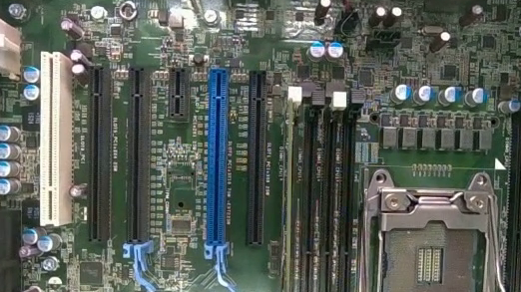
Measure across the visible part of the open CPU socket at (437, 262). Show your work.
Physical size: about 7.7 cm
Endpoints: (360, 259), (500, 265)
Size in the image = sqrt((500 - 360)^2 + (265 - 259)^2) = 140 px
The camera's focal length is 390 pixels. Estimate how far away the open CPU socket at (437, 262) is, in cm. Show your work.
Distance from the camera = focal length * physical size / size in the image = 390 * 7.7 / 140 = 21.4 cm
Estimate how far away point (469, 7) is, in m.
0.203
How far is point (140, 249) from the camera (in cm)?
19.5
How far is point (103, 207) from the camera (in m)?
0.205
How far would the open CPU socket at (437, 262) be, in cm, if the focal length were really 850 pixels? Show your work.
Distance from the camera = focal length * physical size / size in the image = 850 * 7.7 / 140 = 46.8 cm
